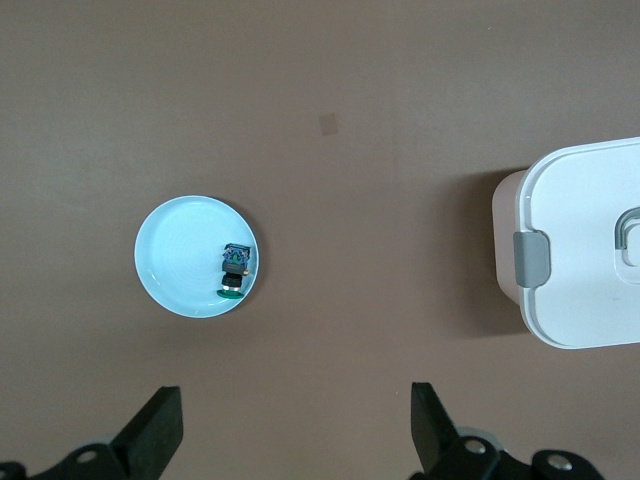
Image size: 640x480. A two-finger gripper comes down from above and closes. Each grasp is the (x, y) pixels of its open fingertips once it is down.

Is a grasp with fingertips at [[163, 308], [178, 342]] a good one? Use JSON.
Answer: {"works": false, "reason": "misses"}

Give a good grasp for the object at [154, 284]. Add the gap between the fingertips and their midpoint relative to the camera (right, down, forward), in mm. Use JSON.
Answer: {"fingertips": [[217, 270], [267, 246]], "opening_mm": 85, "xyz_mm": [-121, 22, 583]}

